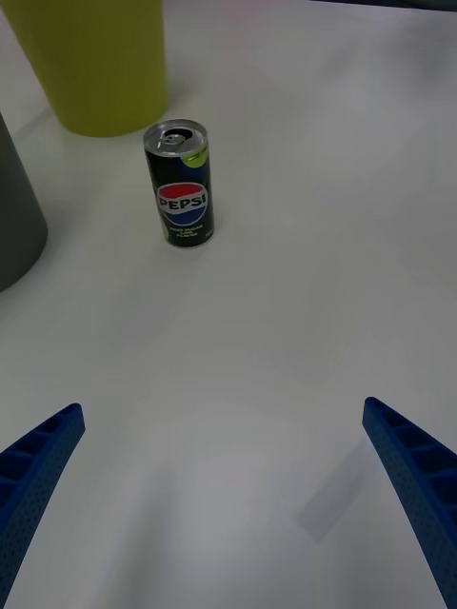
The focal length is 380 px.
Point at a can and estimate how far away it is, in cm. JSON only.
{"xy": [178, 162], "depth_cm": 28.9}
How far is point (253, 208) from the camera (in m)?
0.398
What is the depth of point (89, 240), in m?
0.381
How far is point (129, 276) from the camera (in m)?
0.352
